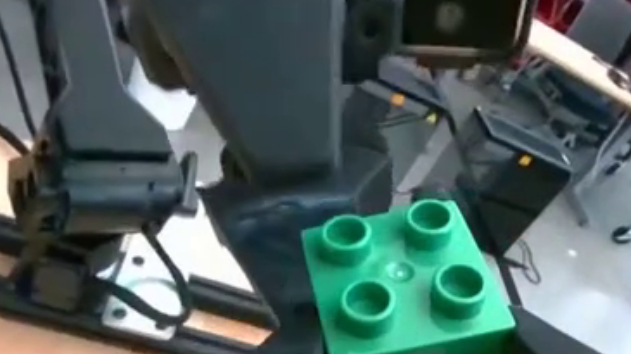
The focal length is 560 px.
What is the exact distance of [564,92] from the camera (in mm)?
3482

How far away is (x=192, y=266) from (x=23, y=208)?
0.163 metres

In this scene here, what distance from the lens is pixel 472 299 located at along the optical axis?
0.085m

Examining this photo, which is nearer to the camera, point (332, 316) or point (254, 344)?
point (332, 316)

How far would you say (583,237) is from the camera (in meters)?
2.972

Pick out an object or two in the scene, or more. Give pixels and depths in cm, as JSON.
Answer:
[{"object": "green block", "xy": [403, 308], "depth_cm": 8.9}]

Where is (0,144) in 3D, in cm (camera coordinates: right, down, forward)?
(-27.4, -2.7, 51.8)

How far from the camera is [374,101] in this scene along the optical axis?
1.989 metres

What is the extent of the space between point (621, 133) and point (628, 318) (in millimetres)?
1255

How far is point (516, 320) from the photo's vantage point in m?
0.090

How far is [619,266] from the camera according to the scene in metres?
2.877

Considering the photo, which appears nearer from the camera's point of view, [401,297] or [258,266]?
[401,297]

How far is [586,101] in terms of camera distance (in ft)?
11.218

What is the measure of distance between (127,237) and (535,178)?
6.768ft

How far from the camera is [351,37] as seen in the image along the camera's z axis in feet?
0.548

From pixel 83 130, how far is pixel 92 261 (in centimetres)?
9.5

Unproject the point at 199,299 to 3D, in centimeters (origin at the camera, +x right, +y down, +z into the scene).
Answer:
(-9.2, 9.9, 45.1)

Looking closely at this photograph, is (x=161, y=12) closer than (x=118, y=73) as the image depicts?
Yes
